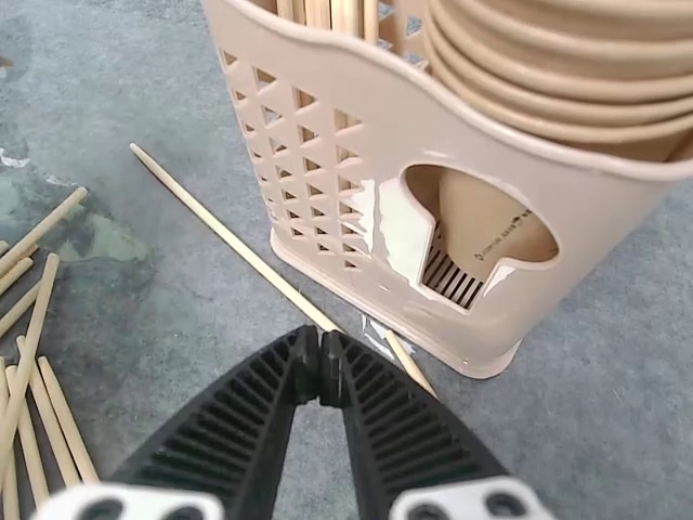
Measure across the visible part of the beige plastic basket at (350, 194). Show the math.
Real span ≈ 13.2 cm
Edge pixels: (219, 53), (586, 273)
Span in the image = √((586 − 219)² + (273 − 53)²) = 428 px
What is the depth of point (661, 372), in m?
0.24
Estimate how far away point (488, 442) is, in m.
0.23
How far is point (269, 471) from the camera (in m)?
0.09
